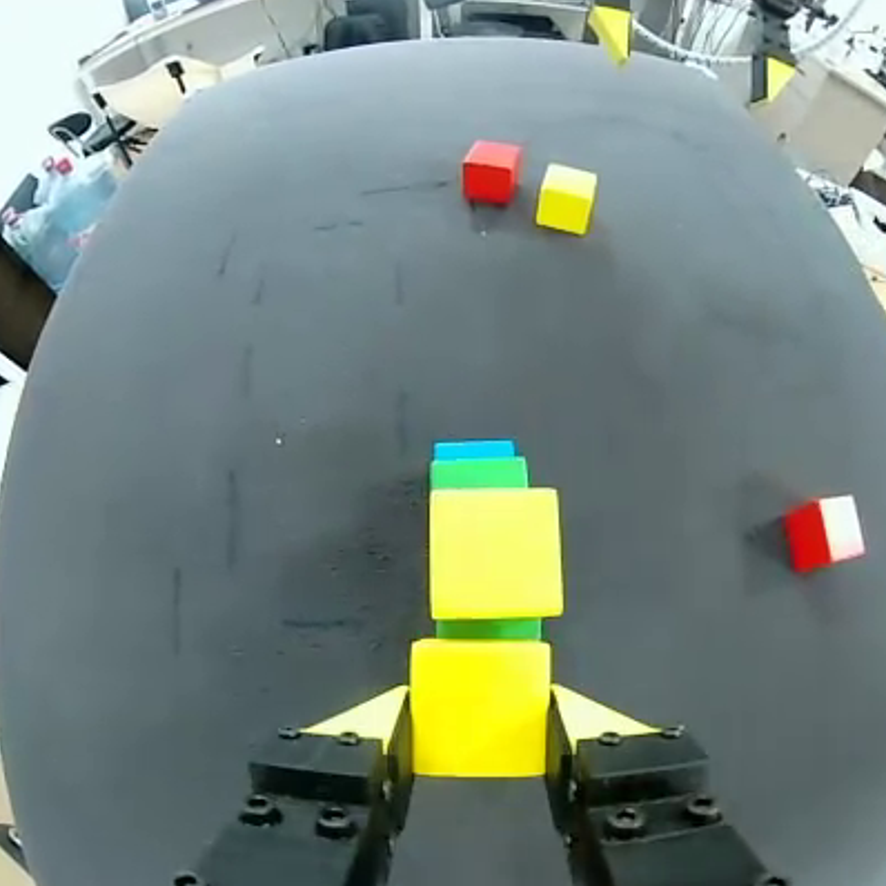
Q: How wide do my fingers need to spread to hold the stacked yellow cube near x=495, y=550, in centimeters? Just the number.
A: 3.0
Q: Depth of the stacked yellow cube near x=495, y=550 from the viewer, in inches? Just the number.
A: 4.3
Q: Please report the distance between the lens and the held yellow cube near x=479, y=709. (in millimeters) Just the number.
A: 102
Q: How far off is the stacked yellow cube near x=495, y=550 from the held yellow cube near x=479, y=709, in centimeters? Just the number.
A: 3.7
